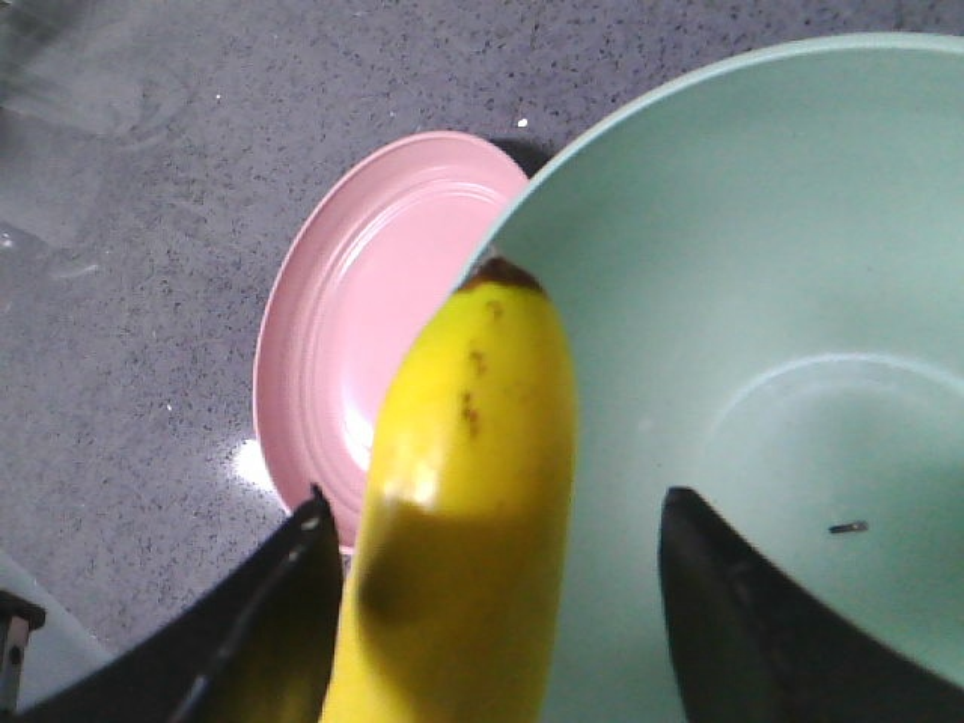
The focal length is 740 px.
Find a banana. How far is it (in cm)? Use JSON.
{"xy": [446, 625], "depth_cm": 10.9}
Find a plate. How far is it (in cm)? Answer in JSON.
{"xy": [386, 244], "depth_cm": 38.8}
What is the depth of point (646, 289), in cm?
23.4
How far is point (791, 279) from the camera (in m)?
0.220
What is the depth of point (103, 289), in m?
0.624
